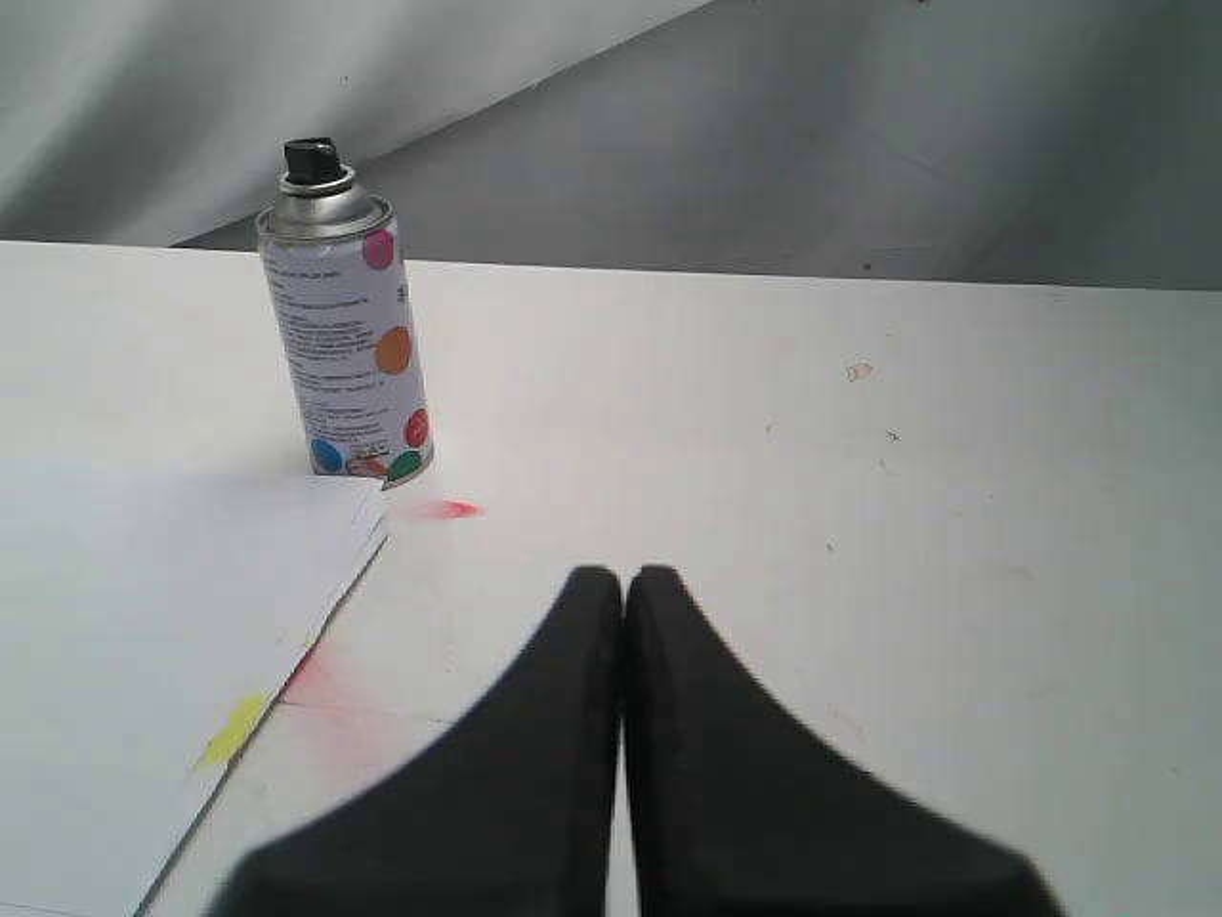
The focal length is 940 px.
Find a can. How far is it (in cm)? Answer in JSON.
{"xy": [346, 342], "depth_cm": 42.2}
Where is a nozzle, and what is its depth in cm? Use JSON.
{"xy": [310, 157], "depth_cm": 39.5}
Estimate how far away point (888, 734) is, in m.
0.328
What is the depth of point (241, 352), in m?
0.596
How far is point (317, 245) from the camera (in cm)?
39.8
